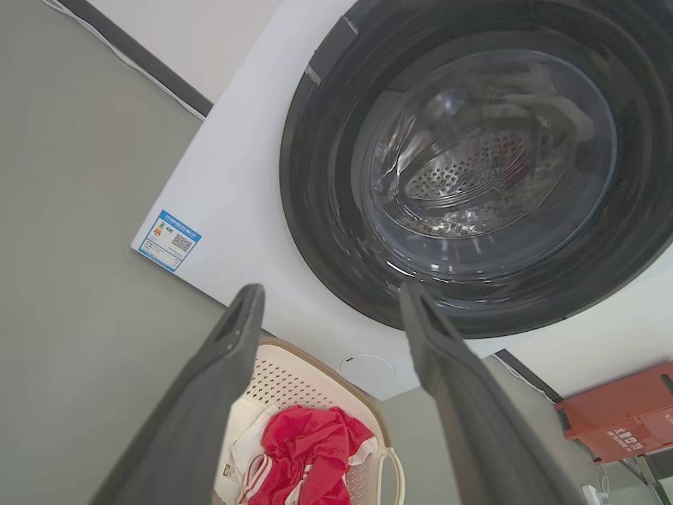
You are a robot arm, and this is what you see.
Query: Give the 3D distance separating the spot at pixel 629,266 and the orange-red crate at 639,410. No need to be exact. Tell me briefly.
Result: 1.23 metres or so.
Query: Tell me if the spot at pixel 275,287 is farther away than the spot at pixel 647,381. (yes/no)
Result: No.
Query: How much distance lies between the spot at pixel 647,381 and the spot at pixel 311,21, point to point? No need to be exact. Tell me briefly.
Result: About 1.71 metres, straight-line.
